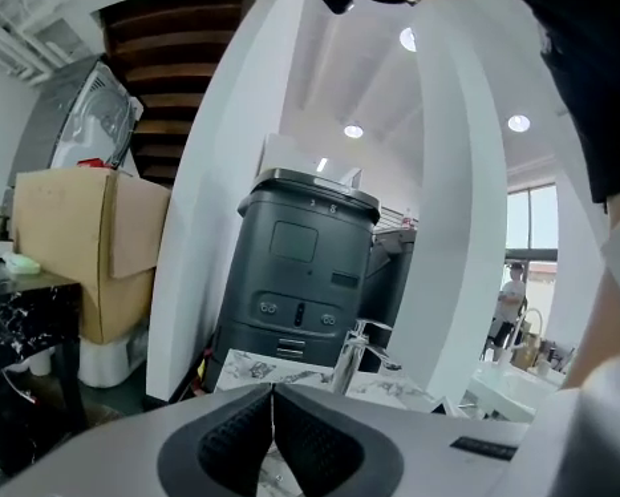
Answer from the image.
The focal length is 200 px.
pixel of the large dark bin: <304, 269>
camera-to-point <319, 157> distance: 5333mm
